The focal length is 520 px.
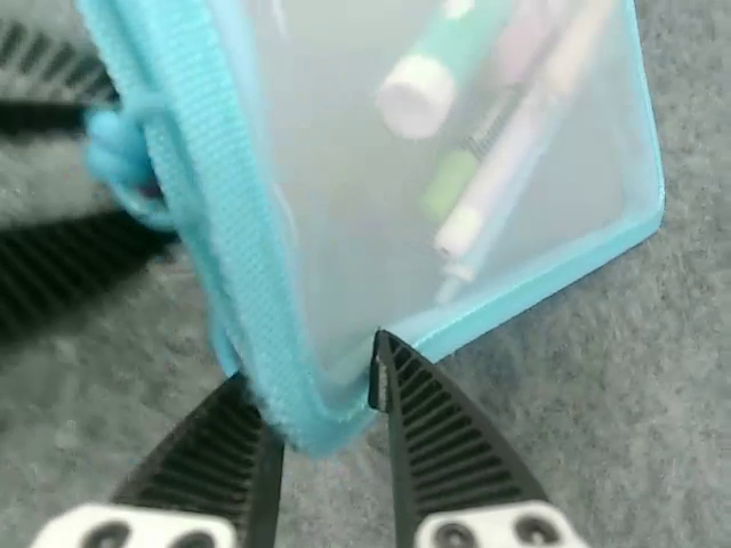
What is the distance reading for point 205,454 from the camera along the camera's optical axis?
0.089 metres

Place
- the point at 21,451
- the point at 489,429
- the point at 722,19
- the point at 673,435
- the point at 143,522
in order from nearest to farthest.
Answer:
1. the point at 143,522
2. the point at 489,429
3. the point at 21,451
4. the point at 673,435
5. the point at 722,19

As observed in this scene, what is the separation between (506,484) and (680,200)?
0.189 metres

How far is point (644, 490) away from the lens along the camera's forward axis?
0.208 m

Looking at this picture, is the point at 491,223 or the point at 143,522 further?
the point at 491,223

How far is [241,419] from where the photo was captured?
0.325ft

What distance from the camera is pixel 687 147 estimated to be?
8.86 inches

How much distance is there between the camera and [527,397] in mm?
203

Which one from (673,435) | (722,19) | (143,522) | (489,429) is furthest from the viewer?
(722,19)

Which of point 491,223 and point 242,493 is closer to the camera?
point 242,493

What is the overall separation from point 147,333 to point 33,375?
0.037 meters

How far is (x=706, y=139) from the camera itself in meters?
0.227

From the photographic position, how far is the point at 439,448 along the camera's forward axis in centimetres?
9.5

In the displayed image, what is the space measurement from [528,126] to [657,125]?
0.072m

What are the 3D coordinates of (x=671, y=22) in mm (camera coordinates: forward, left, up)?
(229, -138, 109)

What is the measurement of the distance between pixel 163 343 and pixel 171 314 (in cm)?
1.0

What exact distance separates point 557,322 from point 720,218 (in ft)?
0.293

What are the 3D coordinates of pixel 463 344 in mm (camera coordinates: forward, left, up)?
(183, -37, -27)

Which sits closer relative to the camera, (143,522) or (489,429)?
(143,522)

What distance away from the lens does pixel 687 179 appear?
0.224m

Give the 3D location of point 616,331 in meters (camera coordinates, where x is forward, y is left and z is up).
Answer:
(0.212, -0.105, -0.026)

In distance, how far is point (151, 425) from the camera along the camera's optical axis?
0.575 feet

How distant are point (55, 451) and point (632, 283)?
0.223 meters
